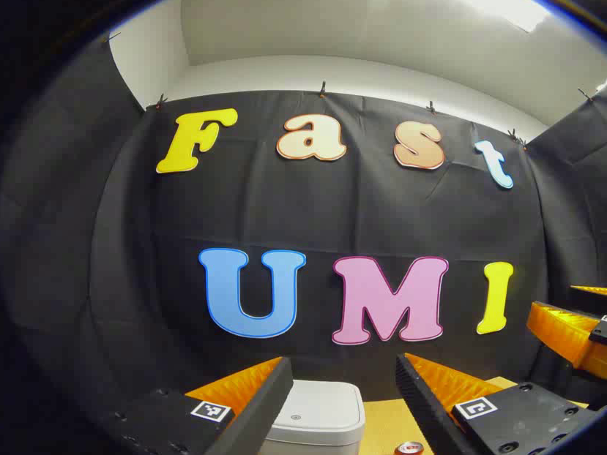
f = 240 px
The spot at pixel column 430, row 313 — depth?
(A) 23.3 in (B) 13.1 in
A
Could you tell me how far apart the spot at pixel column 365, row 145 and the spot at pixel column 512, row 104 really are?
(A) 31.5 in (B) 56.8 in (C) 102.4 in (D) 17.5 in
B
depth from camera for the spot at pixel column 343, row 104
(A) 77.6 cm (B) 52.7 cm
A
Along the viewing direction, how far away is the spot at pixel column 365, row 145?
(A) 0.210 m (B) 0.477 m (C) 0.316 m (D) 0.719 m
D
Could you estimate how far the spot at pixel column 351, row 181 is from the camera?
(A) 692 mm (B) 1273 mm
A
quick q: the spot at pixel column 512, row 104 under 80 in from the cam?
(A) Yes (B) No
A
